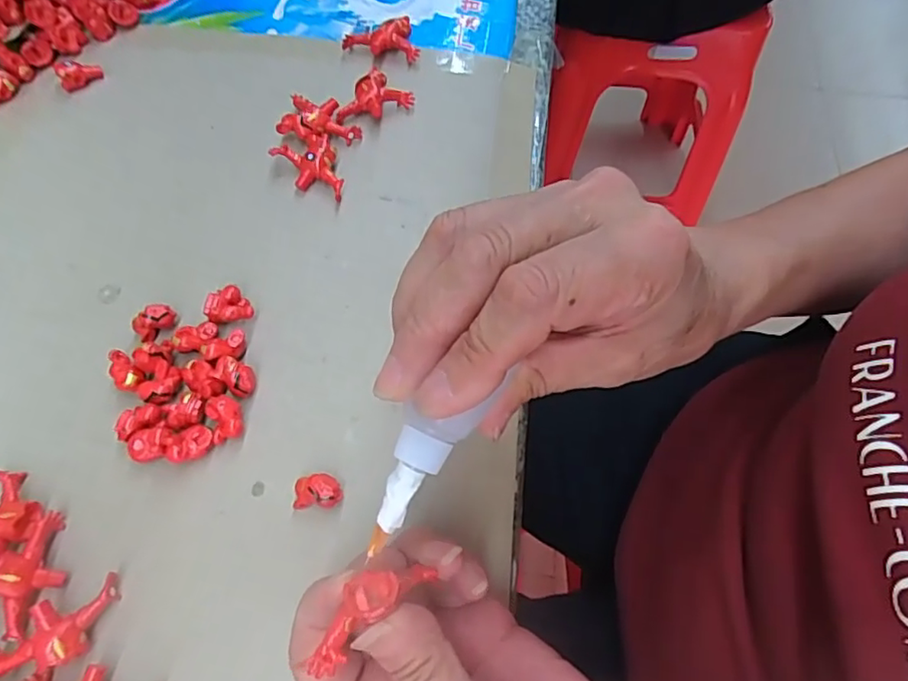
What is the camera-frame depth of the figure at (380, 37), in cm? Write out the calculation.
Edge pixels: (342, 48), (417, 48)
Physical span across the line of sight ≈ 5.0 cm
Apparent span = 417 − 342 = 75 px
Focal length ≈ 590 px
Depth = focal length × physical span / apparent span = 590 × 5.0 / 75 = 39.3 cm
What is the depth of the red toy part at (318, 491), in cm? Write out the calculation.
Edge pixels: (294, 491), (343, 491)
Physical span across the line of sight ≈ 2.2 cm
Apparent span = 343 − 294 = 49 px
Depth = focal length × physical span / apparent span = 590 × 2.2 / 49 = 26.5 cm
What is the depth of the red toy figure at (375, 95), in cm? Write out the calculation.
Edge pixels: (340, 108), (411, 108)
Physical span across the line of sight ≈ 4.3 cm
Apparent span = 411 − 340 = 71 px
Depth = focal length × physical span / apparent span = 590 × 4.3 / 71 = 35.7 cm
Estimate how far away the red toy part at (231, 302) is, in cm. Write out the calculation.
Edge pixels: (203, 309), (253, 309)
Physical span across the line of sight ≈ 2.5 cm
Apparent span = 253 − 203 = 50 px
Depth = focal length × physical span / apparent span = 590 × 2.5 / 50 = 29.5 cm
